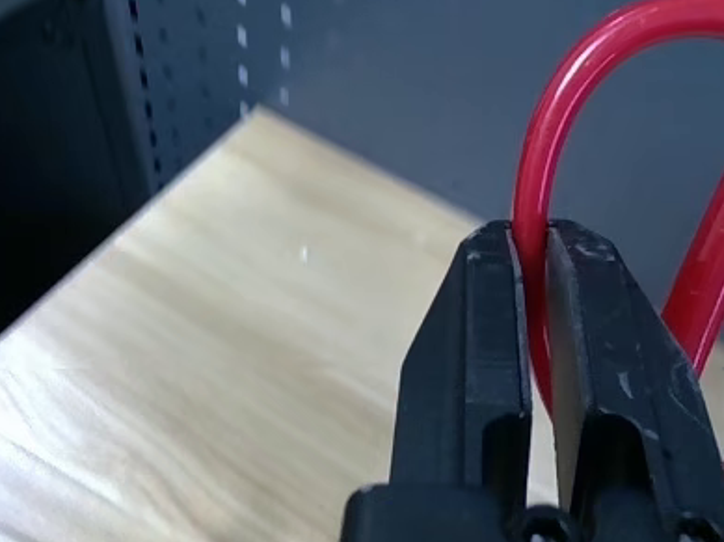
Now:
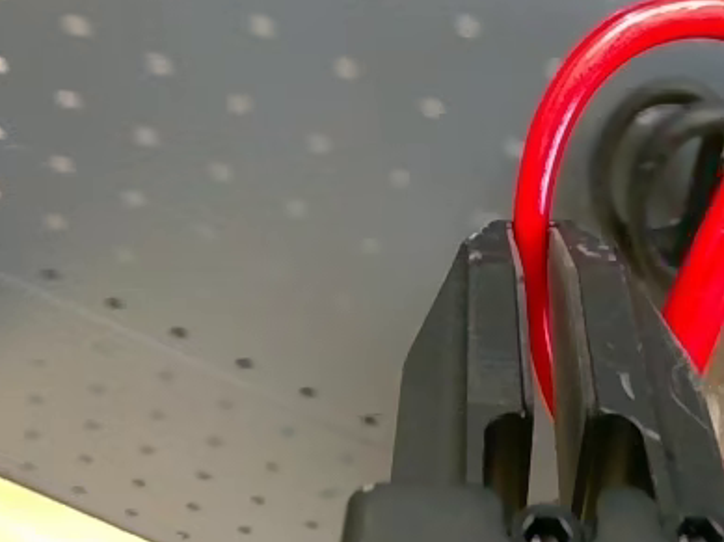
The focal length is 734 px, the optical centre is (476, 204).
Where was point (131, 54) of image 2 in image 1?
out of view
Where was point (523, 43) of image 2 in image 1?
out of view
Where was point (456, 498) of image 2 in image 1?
on the gripper
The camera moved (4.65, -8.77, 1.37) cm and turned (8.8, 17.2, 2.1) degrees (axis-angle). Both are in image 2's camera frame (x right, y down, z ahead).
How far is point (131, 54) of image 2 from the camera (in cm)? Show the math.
In image 1: out of view, so can't triangulate
Depth by eye ~ 19.3 cm
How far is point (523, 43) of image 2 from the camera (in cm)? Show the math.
In image 1: out of view, so can't triangulate
Depth by eye ~ 17.3 cm
